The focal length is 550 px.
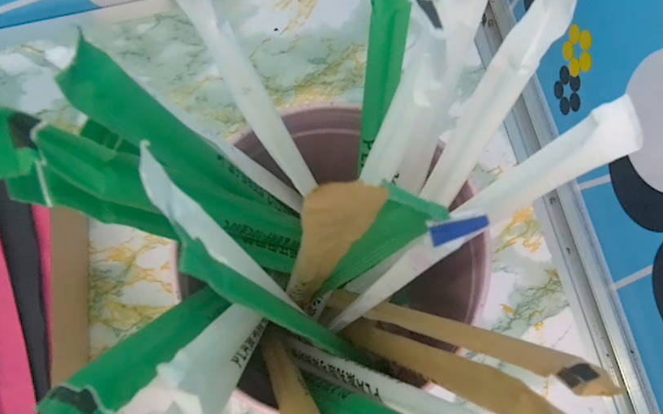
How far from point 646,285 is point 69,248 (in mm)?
358

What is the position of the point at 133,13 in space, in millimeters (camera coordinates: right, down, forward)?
(-136, -123, 405)

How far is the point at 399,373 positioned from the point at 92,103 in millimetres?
113

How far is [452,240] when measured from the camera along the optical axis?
11.0 centimetres

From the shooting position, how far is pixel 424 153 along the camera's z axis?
16.7cm

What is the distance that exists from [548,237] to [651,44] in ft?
0.396

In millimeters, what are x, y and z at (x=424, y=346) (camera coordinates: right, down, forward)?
(29, 40, 159)

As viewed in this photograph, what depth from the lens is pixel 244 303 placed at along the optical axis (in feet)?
0.444

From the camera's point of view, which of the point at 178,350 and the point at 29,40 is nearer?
the point at 178,350

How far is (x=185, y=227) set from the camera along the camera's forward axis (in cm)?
12.1

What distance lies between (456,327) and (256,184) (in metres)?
0.079

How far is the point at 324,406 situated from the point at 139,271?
0.205 m

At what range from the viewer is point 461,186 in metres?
0.198

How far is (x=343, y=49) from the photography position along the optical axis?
386 mm

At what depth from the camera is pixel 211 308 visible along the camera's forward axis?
0.154m

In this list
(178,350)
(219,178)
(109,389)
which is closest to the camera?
(109,389)

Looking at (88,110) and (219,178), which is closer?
(88,110)

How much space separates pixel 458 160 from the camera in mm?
178

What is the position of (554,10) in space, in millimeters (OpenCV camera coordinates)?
(59, -48, 149)

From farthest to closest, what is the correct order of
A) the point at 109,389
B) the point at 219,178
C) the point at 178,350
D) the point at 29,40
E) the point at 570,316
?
1. the point at 29,40
2. the point at 570,316
3. the point at 219,178
4. the point at 178,350
5. the point at 109,389

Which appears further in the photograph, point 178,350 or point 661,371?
point 661,371

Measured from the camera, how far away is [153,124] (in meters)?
0.139

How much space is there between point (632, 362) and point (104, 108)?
36.3 cm
